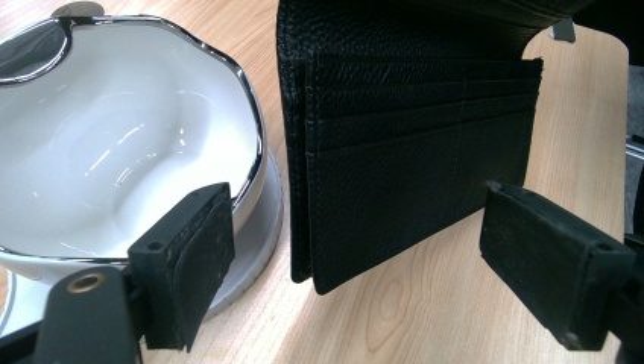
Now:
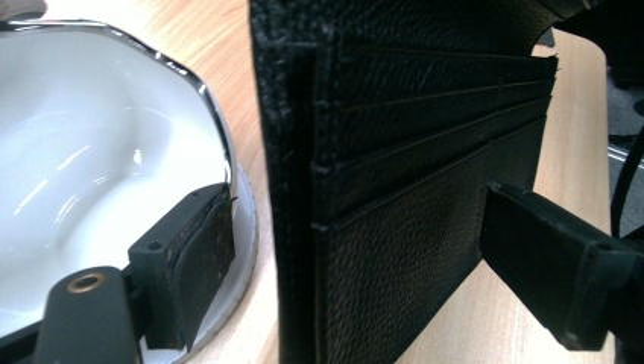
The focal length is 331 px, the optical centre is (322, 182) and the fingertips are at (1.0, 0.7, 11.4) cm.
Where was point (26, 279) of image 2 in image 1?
[92, 231]
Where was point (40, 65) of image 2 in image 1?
[109, 54]
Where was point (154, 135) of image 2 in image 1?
[199, 116]
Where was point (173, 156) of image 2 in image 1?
[213, 137]
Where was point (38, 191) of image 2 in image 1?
[103, 160]
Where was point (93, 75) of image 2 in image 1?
[150, 62]
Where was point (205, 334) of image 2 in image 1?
[221, 301]
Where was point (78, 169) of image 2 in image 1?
[134, 143]
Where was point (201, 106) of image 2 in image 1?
[239, 90]
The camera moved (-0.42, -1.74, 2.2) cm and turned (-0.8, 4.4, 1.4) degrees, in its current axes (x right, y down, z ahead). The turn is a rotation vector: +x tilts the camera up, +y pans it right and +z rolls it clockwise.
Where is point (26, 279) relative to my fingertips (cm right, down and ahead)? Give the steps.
Match in image 1: (92, 231)
Lens distortion: small
Corrected for the turn = (92, 231) rotated by (0.8, -4.4, -1.4) degrees = (54, 235)
Parallax in y = 235 − 279 = -44 px
Pixels from centre = 235 − 182 = 53 px
Depth = (focal length × move down − pixels from centre × move ahead) / parallax = (331 × (-1.74) − 53 × 2.2) / (-44) = (-575.94 − 116.6) / (-44) = -692.54 / (-44) = 15.7 cm
Right of the camera ≈ -14.2 cm
Down from the camera ≈ 4.7 cm
From the fingertips = (right, down, depth) − fingertips = (-14.2, 4.7, 15.7) − (1.0, 0.7, 11.4) = (-15.2, 4.0, 4.3) cm
Between the fingers? no
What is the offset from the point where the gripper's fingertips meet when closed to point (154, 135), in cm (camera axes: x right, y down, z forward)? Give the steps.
Match in image 1: (199, 116)
Lens distortion: small
Corrected for the turn = (199, 116) rotated by (0.8, -4.4, -1.4) degrees = (167, 112)
Parallax in y = 112 − 135 = -23 px
Pixels from centre = 112 − 182 = -70 px
Depth = (focal length × move down − pixels from centre × move ahead) / parallax = (331 × (-1.74) − (-70) × 2.2) / (-23) = (-575.94 − (-154)) / (-23) = -421.94 / (-23) = 18.3 cm
Right of the camera = (x − centre x) × depth / focal length = (154 − 322) × 18.3 / 331 = -9.3 cm
Down from the camera = (y − centre y) × depth / focal length = (135 − 182) × 18.3 / 331 = -2.6 cm
From the fingertips = (right, down, depth) − fingertips = (-9.3, -2.6, 18.3) − (1.0, 0.7, 11.4) = (-10.3, -3.3, 6.9) cm
Between the fingers? no
